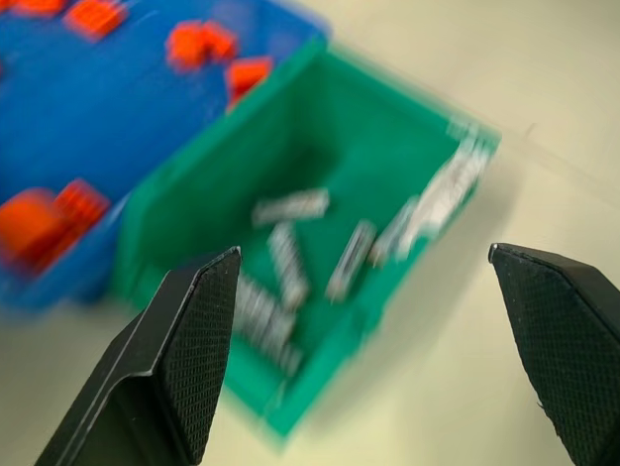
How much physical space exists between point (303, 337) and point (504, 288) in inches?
5.51

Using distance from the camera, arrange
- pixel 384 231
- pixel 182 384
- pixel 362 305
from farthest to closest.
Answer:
1. pixel 384 231
2. pixel 362 305
3. pixel 182 384

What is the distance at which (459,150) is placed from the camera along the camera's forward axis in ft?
0.714

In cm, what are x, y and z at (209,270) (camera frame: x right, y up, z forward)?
(-2.0, -0.8, 7.9)

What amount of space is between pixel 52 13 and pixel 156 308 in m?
0.386

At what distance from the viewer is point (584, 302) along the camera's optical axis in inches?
2.66

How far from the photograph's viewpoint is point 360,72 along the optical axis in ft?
0.741

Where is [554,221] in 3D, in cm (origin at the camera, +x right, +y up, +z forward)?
(16.1, 0.8, 25.7)

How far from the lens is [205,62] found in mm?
311

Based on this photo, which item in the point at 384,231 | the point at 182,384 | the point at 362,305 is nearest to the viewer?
the point at 182,384

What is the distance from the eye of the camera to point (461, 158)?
216mm

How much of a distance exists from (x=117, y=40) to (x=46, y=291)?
240 mm

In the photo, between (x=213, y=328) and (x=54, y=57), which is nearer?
(x=213, y=328)

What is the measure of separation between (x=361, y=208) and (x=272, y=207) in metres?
0.057

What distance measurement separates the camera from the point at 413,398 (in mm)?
200

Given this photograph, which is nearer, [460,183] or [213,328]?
[213,328]

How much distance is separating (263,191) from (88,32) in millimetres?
220

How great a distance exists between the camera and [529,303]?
0.085 metres

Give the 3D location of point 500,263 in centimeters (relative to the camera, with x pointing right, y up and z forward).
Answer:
(4.7, -0.7, 9.6)

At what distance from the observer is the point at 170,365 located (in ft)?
0.198

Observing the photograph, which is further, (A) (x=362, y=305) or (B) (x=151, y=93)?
(B) (x=151, y=93)

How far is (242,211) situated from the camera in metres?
0.254

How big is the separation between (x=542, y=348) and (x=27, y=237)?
24.5 cm
